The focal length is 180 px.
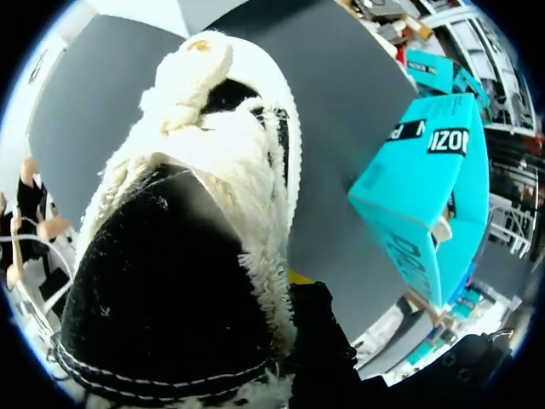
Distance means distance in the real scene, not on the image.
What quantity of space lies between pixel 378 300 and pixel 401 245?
0.889 ft

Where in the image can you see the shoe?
(195, 221)

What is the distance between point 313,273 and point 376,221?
139 mm

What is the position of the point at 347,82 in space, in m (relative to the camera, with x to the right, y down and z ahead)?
(0.118, -0.191, 0.225)

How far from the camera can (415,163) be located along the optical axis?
176 millimetres

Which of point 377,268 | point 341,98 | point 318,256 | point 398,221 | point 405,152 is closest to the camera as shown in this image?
point 398,221

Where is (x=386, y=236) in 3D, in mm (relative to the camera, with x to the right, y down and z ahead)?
(182, 56, 247)

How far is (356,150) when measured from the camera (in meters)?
0.255

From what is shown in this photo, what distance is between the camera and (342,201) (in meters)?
0.270

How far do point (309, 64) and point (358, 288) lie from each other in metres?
0.438

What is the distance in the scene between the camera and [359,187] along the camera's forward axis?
0.249m

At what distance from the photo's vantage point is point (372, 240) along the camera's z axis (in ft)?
1.004

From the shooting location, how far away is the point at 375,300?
0.368 meters

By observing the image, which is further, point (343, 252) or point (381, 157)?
point (343, 252)

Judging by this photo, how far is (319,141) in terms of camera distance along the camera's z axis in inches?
9.46

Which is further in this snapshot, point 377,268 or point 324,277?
point 377,268

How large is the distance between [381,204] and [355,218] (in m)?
0.096

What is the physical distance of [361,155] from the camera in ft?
0.847
